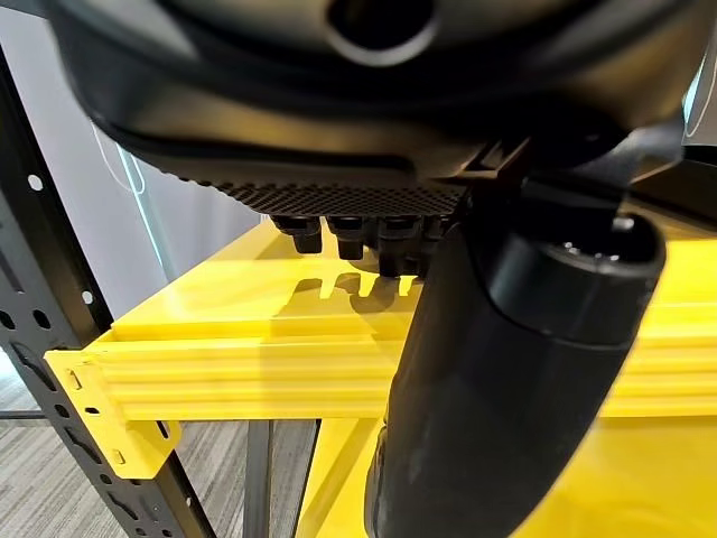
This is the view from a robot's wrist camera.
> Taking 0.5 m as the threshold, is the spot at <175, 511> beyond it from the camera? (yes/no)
No.
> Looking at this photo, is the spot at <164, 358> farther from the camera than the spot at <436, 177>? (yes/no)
Yes.
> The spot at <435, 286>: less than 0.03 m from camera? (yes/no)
No.
